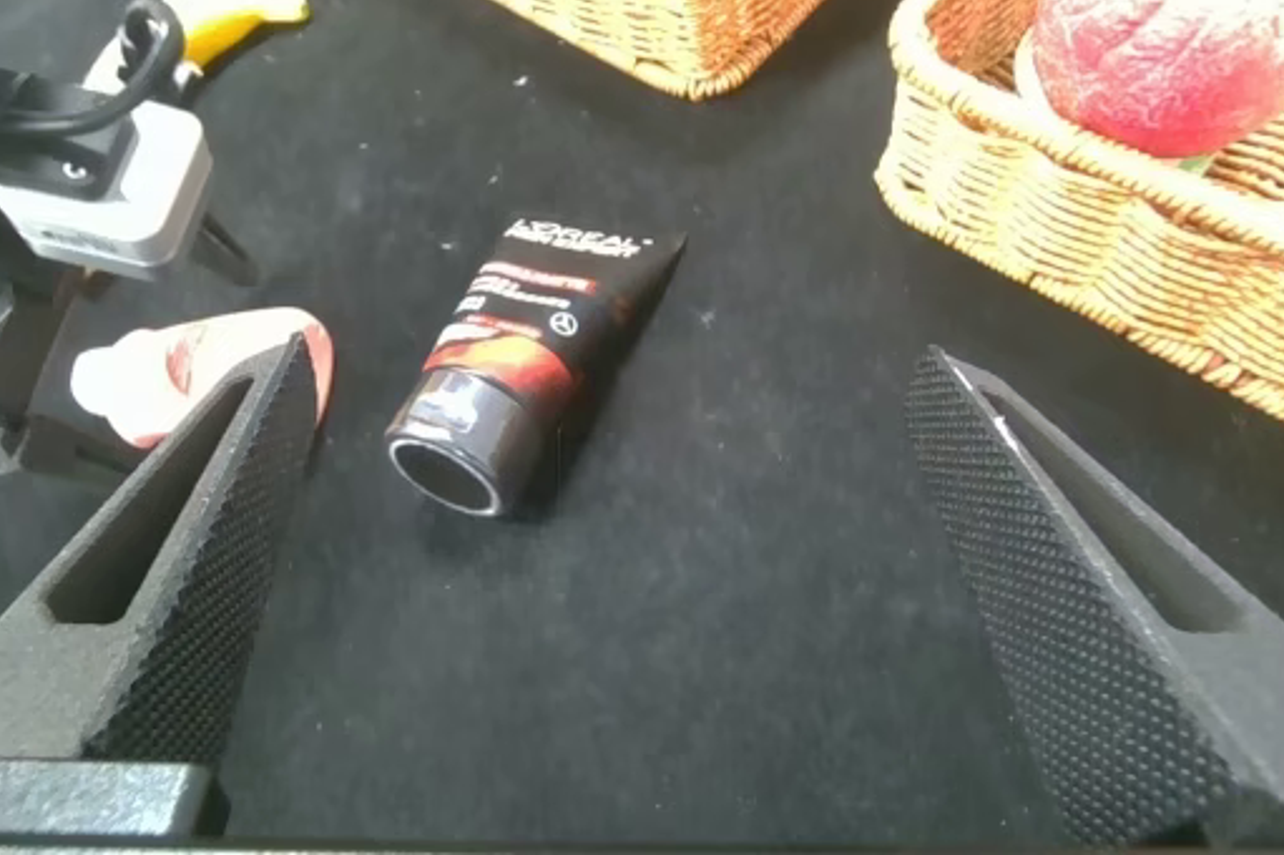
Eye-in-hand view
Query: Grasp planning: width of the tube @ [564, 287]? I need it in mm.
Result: 51
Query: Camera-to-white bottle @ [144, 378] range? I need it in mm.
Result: 328
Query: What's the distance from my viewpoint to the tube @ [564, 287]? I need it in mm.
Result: 292
